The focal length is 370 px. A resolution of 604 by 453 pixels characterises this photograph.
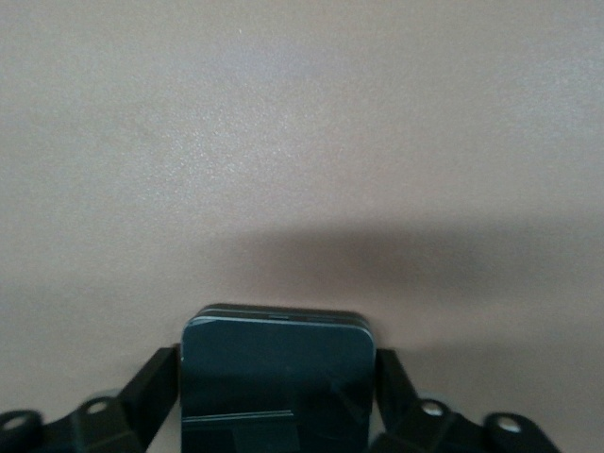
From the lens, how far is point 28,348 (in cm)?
15.5

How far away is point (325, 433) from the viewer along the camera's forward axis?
0.13m

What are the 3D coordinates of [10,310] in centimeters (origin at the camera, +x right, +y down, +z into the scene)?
(-12.5, 3.5, 15.4)

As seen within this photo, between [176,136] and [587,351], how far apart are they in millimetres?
184

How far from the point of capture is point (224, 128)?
0.15 m

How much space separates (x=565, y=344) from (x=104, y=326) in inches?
7.39

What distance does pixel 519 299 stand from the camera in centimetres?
14.3

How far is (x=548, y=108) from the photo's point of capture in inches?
5.43

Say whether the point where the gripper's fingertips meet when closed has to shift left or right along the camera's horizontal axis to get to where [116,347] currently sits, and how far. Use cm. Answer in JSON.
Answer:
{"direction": "left", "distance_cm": 6.9}

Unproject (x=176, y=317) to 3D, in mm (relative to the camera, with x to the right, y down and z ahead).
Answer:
(-53, 37, 151)

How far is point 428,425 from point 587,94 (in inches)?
5.23

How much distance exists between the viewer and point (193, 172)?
0.15 metres

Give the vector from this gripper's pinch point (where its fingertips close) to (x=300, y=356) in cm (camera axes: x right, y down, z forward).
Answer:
(0.9, -1.3, -3.0)

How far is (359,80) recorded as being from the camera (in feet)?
0.47

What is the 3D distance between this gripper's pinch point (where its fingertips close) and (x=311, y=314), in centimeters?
3.8

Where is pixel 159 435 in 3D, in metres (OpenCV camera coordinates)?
(-0.061, 0.087, 0.152)

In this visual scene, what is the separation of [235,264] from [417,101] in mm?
96

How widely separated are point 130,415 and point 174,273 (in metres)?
0.06

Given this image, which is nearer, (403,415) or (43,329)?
(403,415)

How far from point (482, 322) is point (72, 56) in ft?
0.65

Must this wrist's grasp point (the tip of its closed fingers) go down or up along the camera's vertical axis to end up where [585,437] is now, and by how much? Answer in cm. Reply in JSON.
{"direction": "down", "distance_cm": 2.3}

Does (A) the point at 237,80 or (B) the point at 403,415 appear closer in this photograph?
(B) the point at 403,415

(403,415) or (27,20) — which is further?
(27,20)

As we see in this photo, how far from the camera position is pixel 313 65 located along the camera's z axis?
14.2cm

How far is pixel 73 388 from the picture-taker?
15.5cm
